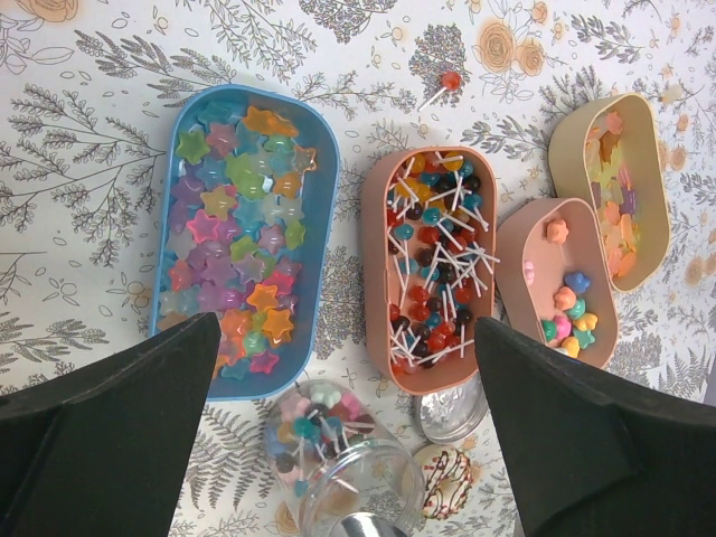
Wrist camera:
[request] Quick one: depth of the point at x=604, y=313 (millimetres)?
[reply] 448 millimetres
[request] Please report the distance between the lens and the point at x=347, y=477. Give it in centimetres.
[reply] 26.8 centimetres
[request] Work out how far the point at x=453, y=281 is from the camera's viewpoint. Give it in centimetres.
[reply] 36.7 centimetres
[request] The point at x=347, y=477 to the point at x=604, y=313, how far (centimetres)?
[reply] 33.0 centimetres
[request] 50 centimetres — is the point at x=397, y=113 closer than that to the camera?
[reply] yes
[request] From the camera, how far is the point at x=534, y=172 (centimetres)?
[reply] 41.1 centimetres
